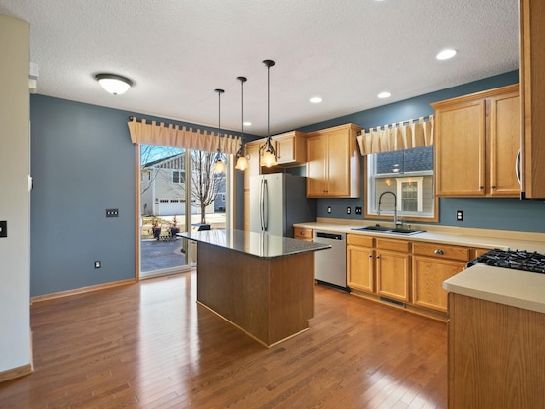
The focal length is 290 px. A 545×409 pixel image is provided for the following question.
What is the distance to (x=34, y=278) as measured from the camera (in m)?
3.83

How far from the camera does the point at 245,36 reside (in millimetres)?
2399

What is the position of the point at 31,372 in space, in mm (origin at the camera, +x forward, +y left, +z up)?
(2278, 1816, -1270)

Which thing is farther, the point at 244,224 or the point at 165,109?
the point at 244,224

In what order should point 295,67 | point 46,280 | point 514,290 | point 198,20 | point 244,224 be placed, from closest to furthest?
point 514,290 → point 198,20 → point 295,67 → point 46,280 → point 244,224

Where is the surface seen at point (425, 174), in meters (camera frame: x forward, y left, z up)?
(3.70, -2.04, 0.40)

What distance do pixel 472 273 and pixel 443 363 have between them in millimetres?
1176

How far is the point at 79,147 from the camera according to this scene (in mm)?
4147

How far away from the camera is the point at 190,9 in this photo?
210cm

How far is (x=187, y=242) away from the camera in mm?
5283

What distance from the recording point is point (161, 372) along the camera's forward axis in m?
2.22

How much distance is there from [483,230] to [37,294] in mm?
5486

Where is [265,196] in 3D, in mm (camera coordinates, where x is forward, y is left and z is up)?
(4785, 103, 139)

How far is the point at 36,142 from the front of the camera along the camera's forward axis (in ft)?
12.7

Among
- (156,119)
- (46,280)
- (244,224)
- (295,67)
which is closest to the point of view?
(295,67)

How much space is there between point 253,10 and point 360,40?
95cm

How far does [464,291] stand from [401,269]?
210 centimetres

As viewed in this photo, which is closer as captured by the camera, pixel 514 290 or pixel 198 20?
pixel 514 290

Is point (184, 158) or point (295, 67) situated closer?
point (295, 67)

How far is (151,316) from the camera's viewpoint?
3.28 metres

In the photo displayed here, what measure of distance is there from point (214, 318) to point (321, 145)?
2.94 m

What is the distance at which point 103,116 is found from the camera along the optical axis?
4.32 m

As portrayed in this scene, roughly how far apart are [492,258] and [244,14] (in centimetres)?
246
